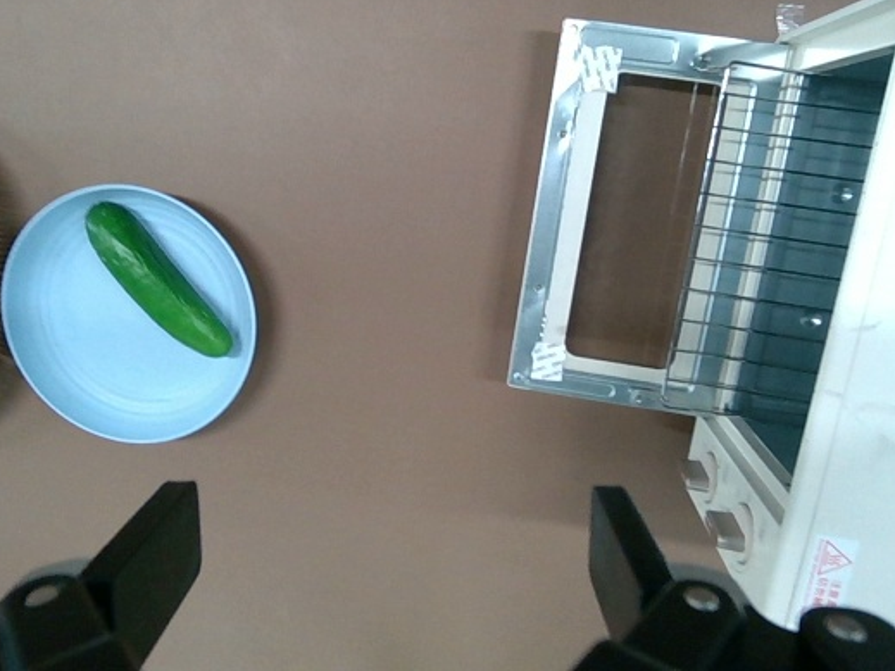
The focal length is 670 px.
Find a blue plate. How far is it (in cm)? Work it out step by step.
Pixel: (93, 356)
Opposite edges: (129, 185), (129, 440)
Apparent size = 440 - 185 = 255 px
Real size: about 22.7 cm
Distance from the camera = focal length * real size / apparent size = 670 * 22.7 / 255 = 59.6 cm
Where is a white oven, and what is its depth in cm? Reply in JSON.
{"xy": [761, 256], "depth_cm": 49.9}
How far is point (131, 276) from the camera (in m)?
0.538
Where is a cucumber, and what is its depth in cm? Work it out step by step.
Pixel: (125, 247)
Opposite edges: (92, 207), (214, 356)
Apparent size = sqrt((214 - 92)^2 + (356 - 207)^2) = 193 px
Real size: about 15.8 cm
Distance from the camera = focal length * real size / apparent size = 670 * 15.8 / 193 = 54.8 cm
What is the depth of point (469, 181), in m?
0.553
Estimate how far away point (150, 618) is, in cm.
11.4
